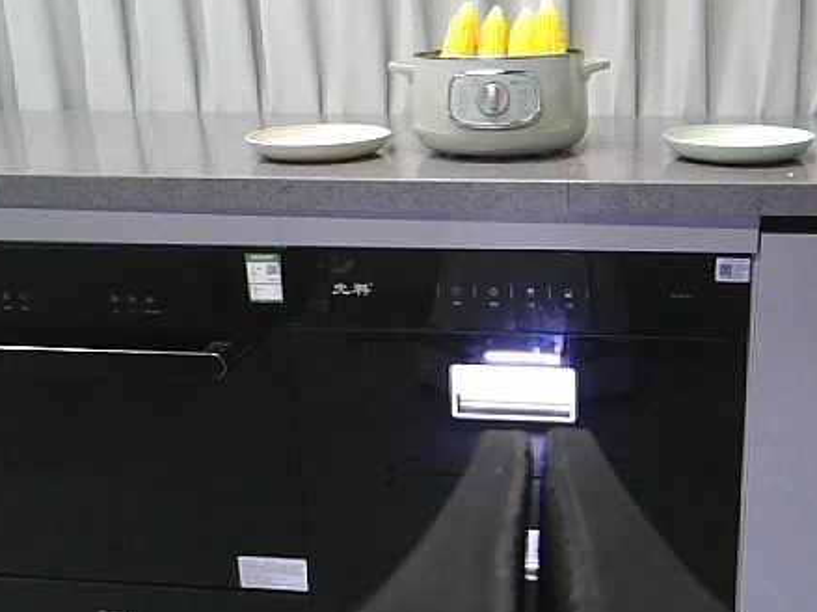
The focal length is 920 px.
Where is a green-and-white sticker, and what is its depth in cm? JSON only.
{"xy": [267, 274], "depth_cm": 118.4}
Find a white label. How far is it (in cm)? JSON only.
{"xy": [272, 573], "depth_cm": 131.5}
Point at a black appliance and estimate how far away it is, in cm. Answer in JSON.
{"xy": [93, 447], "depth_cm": 127.7}
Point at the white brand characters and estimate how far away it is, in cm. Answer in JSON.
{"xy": [352, 289], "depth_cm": 117.9}
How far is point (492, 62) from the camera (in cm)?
117.4
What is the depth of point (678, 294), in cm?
113.2
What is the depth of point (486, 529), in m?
0.090
